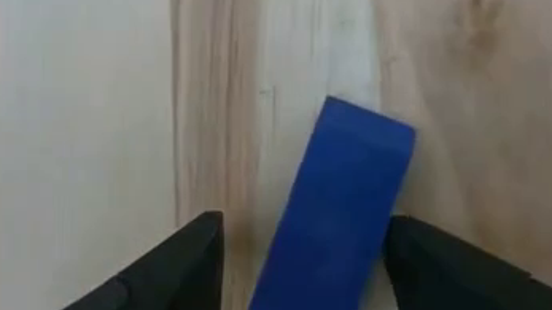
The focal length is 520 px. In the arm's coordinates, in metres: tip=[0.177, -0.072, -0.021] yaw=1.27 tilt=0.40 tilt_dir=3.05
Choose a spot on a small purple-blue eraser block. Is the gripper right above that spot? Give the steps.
Small purple-blue eraser block: pixel (331, 223)
Where the gripper would land: (307, 234)
Gap right in the image ≈ 0.005 m
Gap up in the image ≈ 0.006 m
Image right, in the arm's axes = (cos(yaw), sin(yaw)) = (cos(1.27), sin(1.27)) = (0.296, 0.955)
Image up, in the arm's axes = (-sin(yaw), cos(yaw)) = (-0.955, 0.296)
Move = gap right · image right + gap up · image up = 0.005 · (0.296, 0.955) + 0.006 · (-0.955, 0.296) = (-0.004, 0.007) m
Goal = tip + move = (0.177, -0.072) + (-0.004, 0.007) = (0.173, -0.065) m
Length of the move = √((-0.004)² + 0.007²) = 0.008 m
Lined up (within 0.02 m)? 0.008 < 0.02, so yes
